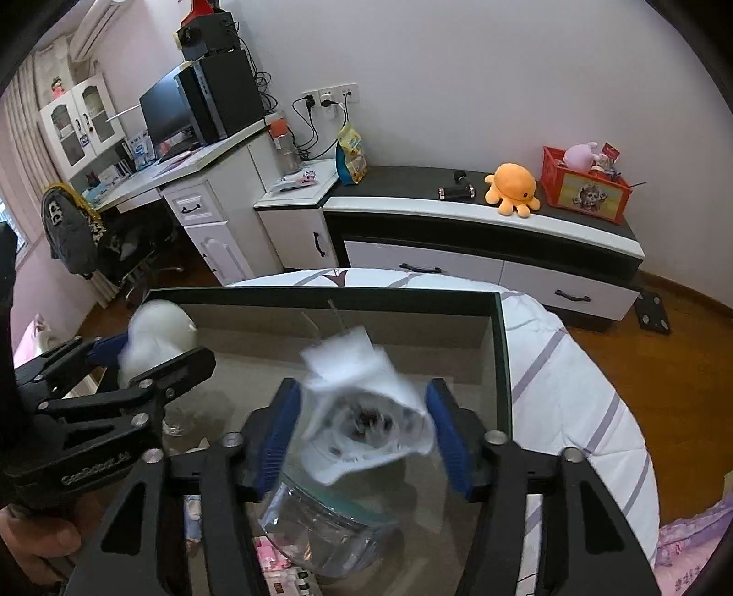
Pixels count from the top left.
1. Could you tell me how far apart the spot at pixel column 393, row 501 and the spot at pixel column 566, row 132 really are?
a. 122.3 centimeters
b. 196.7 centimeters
a
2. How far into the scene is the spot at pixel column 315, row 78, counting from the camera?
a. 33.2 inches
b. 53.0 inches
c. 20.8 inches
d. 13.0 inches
a
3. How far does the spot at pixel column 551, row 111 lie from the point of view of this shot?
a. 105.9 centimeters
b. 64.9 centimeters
b
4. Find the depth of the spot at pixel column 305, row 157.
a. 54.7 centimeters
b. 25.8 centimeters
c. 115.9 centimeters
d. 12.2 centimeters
c
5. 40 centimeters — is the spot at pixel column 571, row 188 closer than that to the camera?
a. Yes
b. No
b
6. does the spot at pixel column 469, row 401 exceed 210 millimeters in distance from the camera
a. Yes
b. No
b
